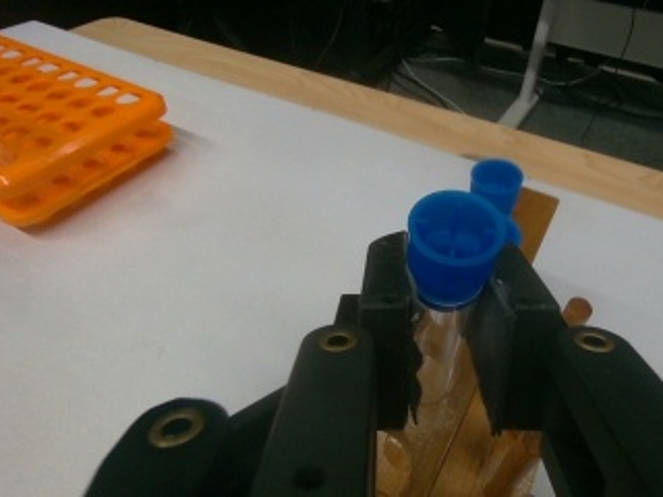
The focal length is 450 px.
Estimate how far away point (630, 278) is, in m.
0.280
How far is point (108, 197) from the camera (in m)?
0.314
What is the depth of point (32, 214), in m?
0.273
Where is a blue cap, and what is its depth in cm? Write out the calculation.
Position in the image: (454, 222)
Edge pixels: (409, 249), (500, 249)
Size in the image = 500 - 409 = 91 px
Physical size ≈ 1.6 cm
Depth = focal length * physical size / size in the image = 450 * 1.6 / 91 = 7.9 cm
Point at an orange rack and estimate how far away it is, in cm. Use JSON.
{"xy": [79, 129], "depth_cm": 29.5}
